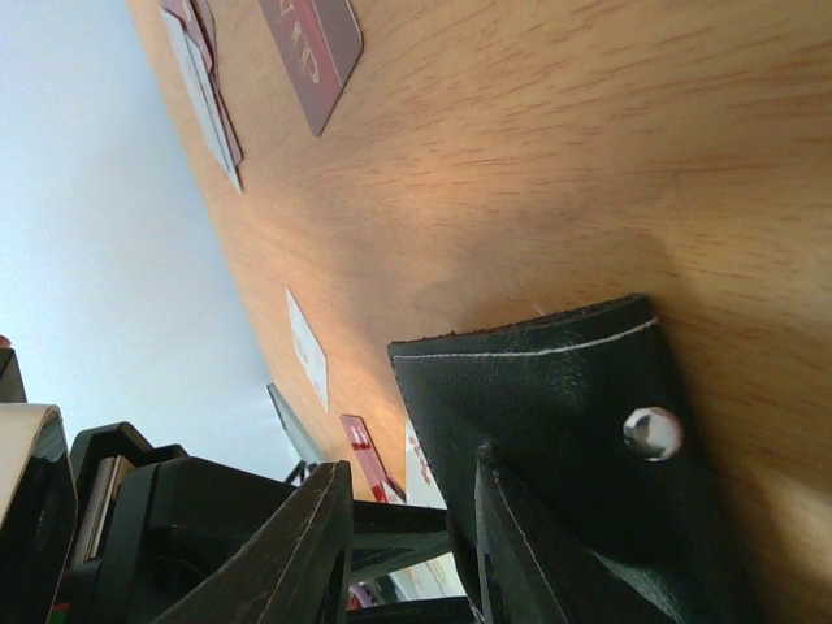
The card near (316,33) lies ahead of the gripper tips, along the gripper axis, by 0.07 metres.
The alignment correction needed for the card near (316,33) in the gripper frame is 0.03 metres left and 0.08 metres up.
